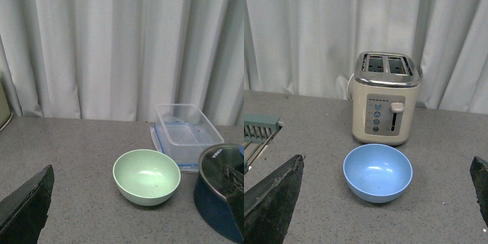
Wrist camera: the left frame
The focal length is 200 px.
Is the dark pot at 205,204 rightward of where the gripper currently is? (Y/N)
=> Y
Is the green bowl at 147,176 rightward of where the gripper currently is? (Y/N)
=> Y
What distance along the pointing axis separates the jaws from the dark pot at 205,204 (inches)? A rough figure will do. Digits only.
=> 6
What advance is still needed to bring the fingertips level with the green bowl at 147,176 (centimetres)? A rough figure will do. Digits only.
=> 26
